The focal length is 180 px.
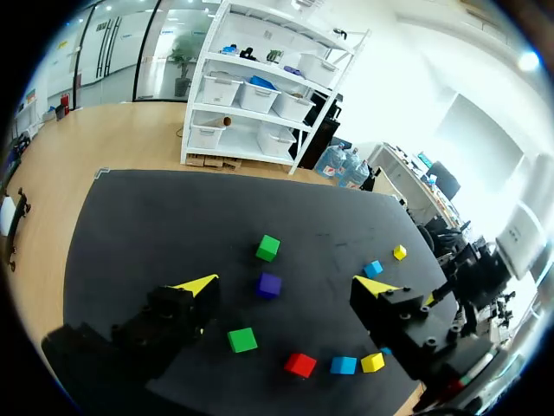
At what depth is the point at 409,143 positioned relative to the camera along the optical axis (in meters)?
2.689

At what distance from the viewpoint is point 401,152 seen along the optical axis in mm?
2365

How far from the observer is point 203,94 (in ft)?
3.466

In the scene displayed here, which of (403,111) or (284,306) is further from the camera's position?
(403,111)

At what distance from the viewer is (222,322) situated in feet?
0.696

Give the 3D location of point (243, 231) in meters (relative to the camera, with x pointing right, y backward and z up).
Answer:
(-0.078, -0.335, -0.038)

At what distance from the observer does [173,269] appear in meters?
0.230

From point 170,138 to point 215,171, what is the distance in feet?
2.508

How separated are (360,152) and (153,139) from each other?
2963 mm

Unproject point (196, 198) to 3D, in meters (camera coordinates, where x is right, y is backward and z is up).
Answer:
(-0.180, -0.337, 0.026)

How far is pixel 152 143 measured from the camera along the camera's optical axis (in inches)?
56.04

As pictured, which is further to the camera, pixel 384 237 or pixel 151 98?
pixel 151 98

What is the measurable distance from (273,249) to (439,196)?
2642 mm

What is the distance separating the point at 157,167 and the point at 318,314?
1.631 m

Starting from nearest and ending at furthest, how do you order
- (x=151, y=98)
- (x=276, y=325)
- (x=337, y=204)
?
(x=276, y=325), (x=337, y=204), (x=151, y=98)

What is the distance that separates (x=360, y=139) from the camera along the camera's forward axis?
2569 millimetres

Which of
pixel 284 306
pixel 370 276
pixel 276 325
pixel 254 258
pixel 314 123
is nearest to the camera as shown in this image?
pixel 276 325

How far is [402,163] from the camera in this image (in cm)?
221.0

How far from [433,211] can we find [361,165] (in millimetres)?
1641

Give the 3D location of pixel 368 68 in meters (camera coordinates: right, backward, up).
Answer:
(1.114, -1.687, 1.912)

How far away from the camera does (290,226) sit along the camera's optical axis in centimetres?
39.3

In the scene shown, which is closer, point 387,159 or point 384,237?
point 384,237

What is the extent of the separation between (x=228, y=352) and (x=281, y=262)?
0.186 metres
